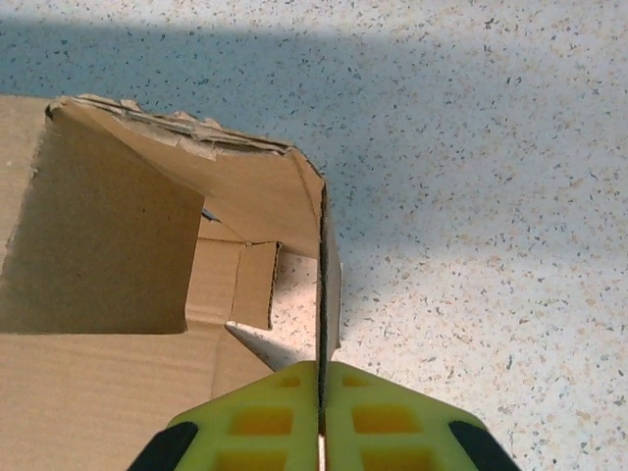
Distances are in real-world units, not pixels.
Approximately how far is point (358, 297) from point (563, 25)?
0.217m

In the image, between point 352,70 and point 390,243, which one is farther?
point 352,70

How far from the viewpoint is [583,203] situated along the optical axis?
0.731 ft

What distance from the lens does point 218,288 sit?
0.795 feet

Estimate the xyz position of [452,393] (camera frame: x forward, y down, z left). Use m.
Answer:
(0.210, 0.085, -0.076)

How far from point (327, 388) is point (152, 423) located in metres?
0.211

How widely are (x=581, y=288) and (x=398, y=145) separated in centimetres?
13.3

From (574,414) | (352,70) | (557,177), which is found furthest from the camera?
(352,70)

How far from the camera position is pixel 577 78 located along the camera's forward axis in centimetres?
23.6

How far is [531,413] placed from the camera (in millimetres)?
206

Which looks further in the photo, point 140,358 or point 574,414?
point 140,358

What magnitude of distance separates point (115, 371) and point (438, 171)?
23.9cm

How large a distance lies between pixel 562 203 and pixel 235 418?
9.03 inches

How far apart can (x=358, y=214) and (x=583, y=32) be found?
0.606 feet

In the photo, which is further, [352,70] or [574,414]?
[352,70]

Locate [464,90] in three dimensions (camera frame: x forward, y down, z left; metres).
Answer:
(0.240, -0.093, -0.094)

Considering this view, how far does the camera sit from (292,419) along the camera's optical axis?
6.6cm

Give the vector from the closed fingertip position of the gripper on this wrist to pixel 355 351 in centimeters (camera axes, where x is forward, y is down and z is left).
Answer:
(12.5, 2.9, -2.1)

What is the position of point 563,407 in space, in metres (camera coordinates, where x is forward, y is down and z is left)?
(0.205, 0.091, -0.134)

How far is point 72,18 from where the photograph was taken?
27.0 centimetres

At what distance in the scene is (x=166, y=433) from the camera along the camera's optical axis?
0.061 meters

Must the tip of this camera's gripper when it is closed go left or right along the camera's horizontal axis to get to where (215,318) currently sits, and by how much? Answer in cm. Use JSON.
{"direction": "left", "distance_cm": 6.4}

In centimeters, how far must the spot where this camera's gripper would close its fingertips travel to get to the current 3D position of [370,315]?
13.2

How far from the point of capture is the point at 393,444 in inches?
2.26

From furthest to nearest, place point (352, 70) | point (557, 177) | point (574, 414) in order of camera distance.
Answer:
1. point (352, 70)
2. point (557, 177)
3. point (574, 414)

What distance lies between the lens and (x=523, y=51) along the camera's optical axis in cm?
24.1

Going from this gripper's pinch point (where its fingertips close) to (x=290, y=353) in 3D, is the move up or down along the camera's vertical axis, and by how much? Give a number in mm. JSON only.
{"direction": "down", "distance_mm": 31}
